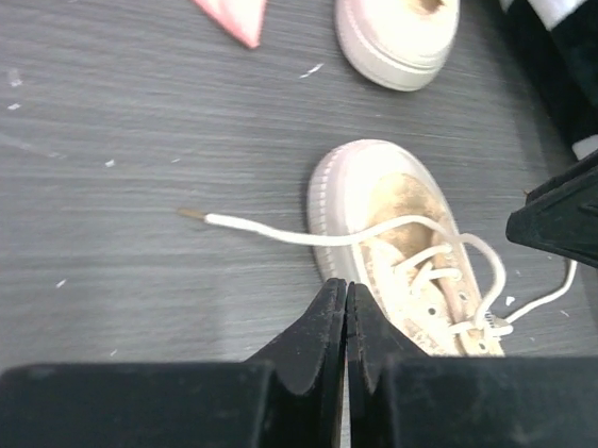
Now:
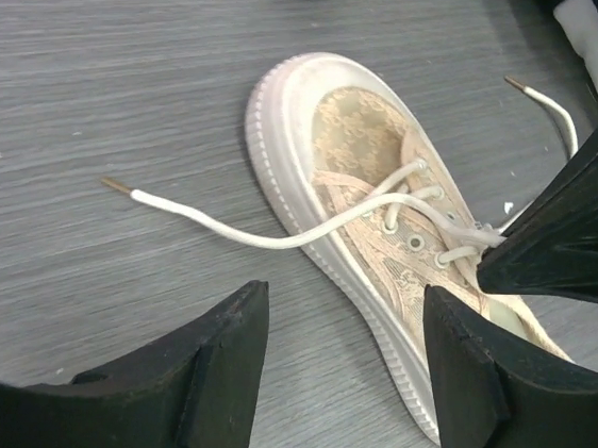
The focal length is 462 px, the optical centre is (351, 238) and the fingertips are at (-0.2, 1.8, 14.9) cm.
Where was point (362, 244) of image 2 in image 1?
[388, 302]
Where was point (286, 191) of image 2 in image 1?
[335, 244]
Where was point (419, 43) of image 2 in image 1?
[460, 147]
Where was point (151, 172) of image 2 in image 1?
[226, 204]
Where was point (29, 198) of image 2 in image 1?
[125, 203]
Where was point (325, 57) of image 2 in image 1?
[387, 145]
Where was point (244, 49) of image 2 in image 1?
[319, 122]
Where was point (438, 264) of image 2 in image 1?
[447, 333]
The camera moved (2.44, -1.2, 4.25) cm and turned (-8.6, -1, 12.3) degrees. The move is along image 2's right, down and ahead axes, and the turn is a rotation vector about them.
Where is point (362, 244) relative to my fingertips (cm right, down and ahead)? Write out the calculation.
In image 1: (388, 302)
Lens distortion: small
Corrected for the turn = (388, 302) rotated by (8.6, 1, -12.3) degrees = (401, 223)
Disparity in x = 401 - 362 = 39 px
Pixels from centre = 401 - 351 = 50 px
Depth = (focal length × move right - pixels from centre × move ahead) / disparity = (462 × 2.44 - 50 × 4.25) / 39 = (1127.28 - 212.5) / 39 = 914.78 / 39 = 23.5 cm
Right of the camera = (x - centre x) × depth / focal length = (362 - 351) × 23.5 / 462 = 0.6 cm
Down from the camera = (y - centre y) × depth / focal length = (244 - 238) × 23.5 / 462 = 0.3 cm
From the fingertips = (right, down, depth) - fingertips = (0.6, 0.3, 23.5) - (-0.2, 1.8, 14.9) = (0.8, -1.5, 8.6) cm
Between the fingers? no
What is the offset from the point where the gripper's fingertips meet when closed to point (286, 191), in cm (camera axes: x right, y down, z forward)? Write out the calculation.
In image 1: (335, 244)
Lens distortion: small
Corrected for the turn = (335, 244) rotated by (8.6, 1, -12.3) degrees = (337, 177)
Disparity in x = 337 - 286 = 51 px
Pixels from centre = 337 - 351 = -14 px
Depth = (focal length × move right - pixels from centre × move ahead) / disparity = (462 × 2.44 - (-14) × 4.25) / 51 = (1127.28 - (-59.5)) / 51 = 1186.78 / 51 = 23.3 cm
Right of the camera = (x - centre x) × depth / focal length = (286 - 351) × 23.3 / 462 = -3.3 cm
Down from the camera = (y - centre y) × depth / focal length = (191 - 238) × 23.3 / 462 = -2.4 cm
From the fingertips = (right, down, depth) - fingertips = (-3.3, -2.4, 23.3) - (-0.2, 1.8, 14.9) = (-3.1, -4.2, 8.4) cm
Between the fingers? no
